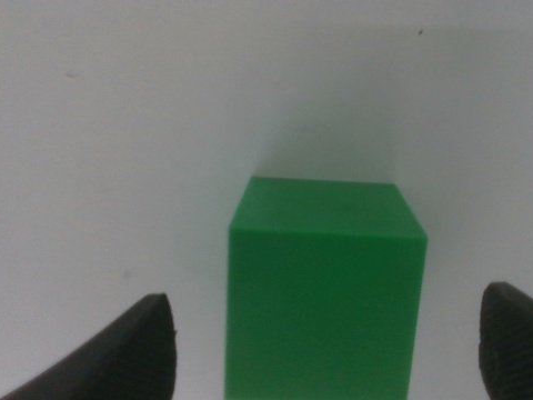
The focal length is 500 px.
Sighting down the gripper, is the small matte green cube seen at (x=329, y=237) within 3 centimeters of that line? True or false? True
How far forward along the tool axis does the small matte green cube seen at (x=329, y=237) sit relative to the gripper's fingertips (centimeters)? 1.5 centimeters
